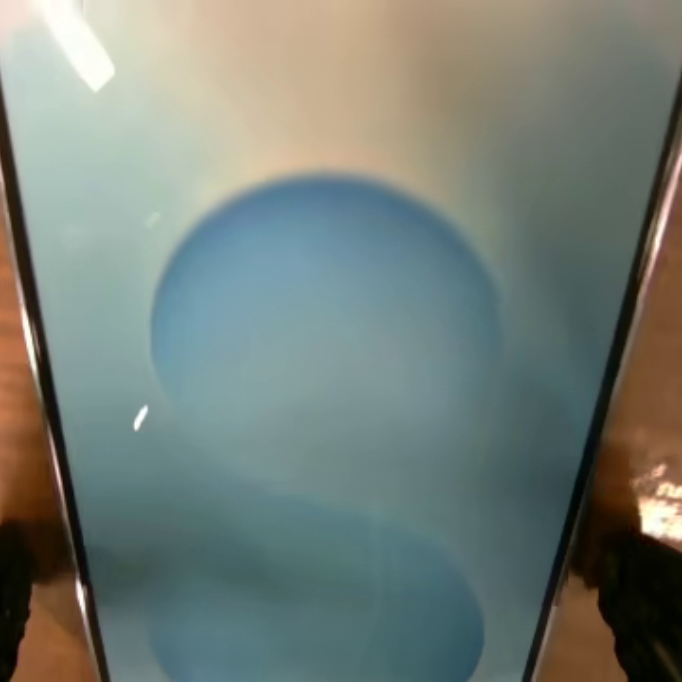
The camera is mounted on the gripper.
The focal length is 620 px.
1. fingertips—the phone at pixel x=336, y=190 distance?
Roughly 57 millimetres.
